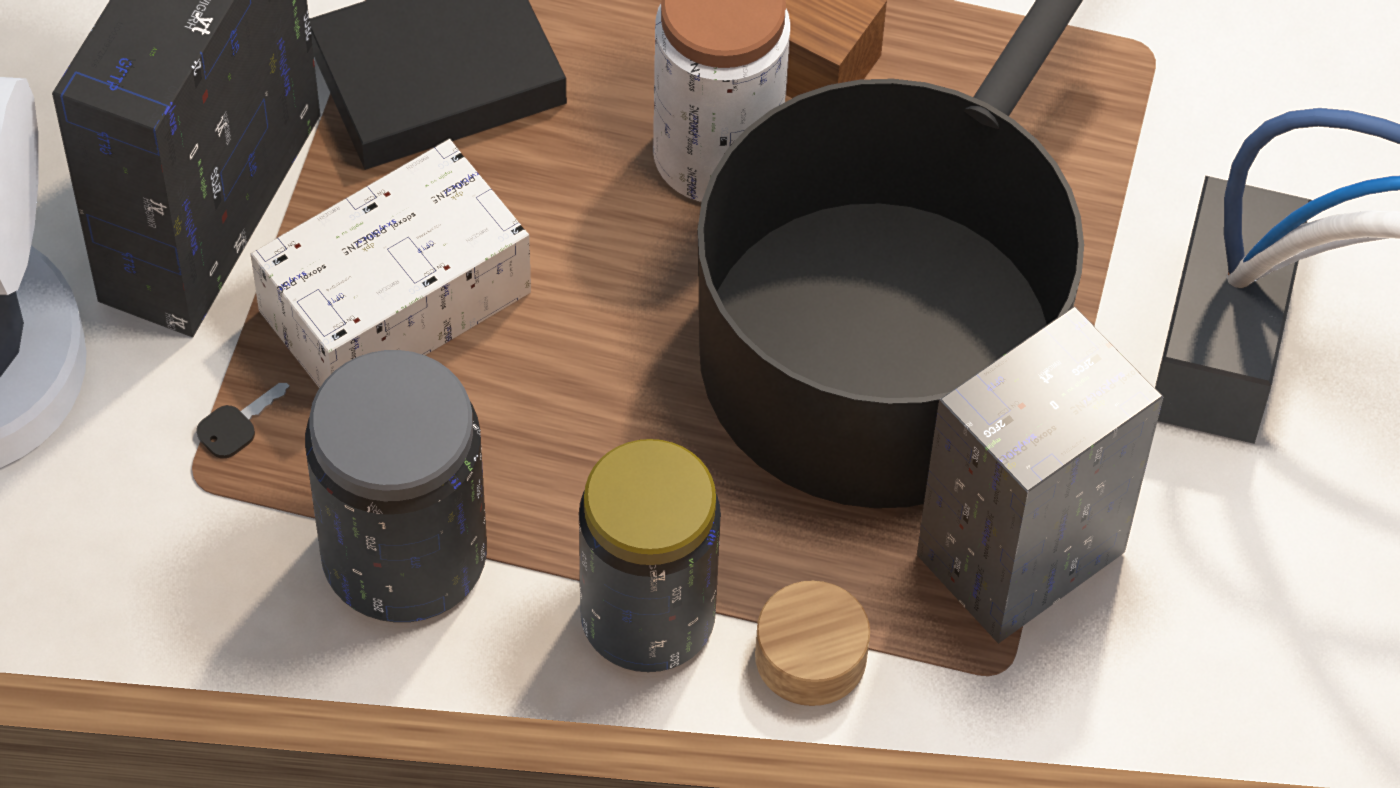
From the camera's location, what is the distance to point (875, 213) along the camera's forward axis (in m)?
2.10

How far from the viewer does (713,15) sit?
6.544 feet

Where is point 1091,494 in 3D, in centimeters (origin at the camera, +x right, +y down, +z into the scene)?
(19.6, 5.0, 189.5)

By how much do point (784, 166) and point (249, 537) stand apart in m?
0.35

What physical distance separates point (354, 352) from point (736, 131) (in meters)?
0.24

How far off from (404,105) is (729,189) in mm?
209

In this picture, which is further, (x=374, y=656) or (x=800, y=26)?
(x=800, y=26)

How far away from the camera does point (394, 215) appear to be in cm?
202.8

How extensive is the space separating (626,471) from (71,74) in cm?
34.4

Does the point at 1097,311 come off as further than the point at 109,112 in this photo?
Yes

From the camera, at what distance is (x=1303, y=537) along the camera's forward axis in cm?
200.8

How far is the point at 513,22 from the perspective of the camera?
7.002 feet

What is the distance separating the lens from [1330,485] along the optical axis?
202.5 cm

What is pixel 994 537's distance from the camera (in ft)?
6.22

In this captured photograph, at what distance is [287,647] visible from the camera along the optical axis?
1.96 meters

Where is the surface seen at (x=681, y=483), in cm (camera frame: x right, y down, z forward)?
(-0.9, 4.4, 186.5)

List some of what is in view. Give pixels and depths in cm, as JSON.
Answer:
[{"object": "cylinder", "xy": [812, 643], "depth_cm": 193.5}, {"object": "pot", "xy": [879, 268], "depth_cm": 208.2}]
